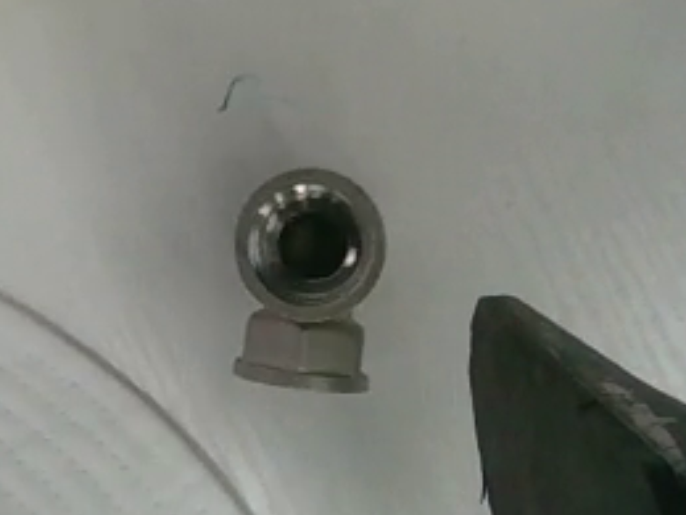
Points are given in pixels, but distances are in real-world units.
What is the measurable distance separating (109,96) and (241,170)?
0.03 meters

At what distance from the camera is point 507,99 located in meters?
0.24

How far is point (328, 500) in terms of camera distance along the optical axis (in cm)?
24.6

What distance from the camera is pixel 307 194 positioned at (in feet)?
0.64

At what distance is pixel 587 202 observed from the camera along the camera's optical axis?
0.24 meters

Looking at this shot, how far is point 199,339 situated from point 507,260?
0.222ft

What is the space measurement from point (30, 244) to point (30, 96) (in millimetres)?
33

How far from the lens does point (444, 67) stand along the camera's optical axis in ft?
0.80

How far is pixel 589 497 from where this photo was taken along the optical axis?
0.11 m

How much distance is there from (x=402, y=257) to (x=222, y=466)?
0.06 metres

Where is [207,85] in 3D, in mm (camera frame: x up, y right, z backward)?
(38, -30, -247)

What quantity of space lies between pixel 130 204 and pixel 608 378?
0.15 meters

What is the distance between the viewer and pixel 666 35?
243mm

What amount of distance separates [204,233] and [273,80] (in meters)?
0.04

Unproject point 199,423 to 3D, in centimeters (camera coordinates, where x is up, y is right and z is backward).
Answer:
(-3.6, -3.2, -24.7)

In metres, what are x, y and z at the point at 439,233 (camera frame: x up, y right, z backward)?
(0.005, 0.019, -0.245)

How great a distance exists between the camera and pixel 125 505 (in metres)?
0.24

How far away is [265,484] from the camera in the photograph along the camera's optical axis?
0.808 feet
